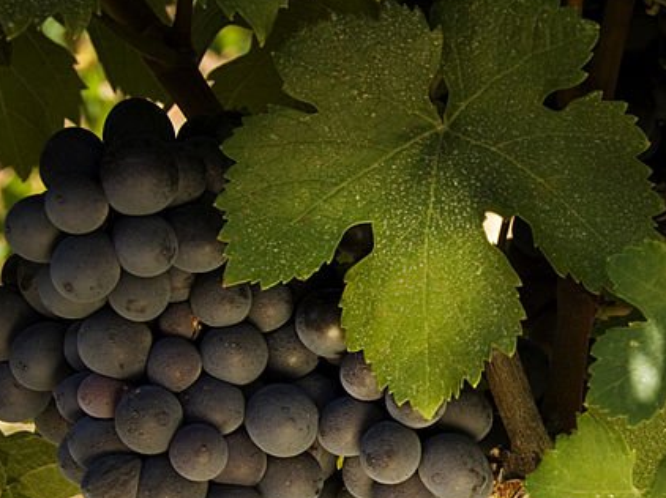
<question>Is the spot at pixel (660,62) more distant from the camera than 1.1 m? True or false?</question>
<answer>false</answer>
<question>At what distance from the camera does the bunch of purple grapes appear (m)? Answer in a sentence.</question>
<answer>The bunch of purple grapes sits about 0.546 m away.</answer>
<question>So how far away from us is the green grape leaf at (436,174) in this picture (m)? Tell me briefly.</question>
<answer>Depth: 0.528 m.</answer>
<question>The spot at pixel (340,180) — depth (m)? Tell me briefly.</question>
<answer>Close to 0.524 m.</answer>
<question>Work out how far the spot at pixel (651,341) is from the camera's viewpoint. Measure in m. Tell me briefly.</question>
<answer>Maybe 0.494 m.</answer>
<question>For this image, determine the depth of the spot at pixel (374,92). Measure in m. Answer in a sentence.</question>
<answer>I'd estimate 0.527 m.</answer>
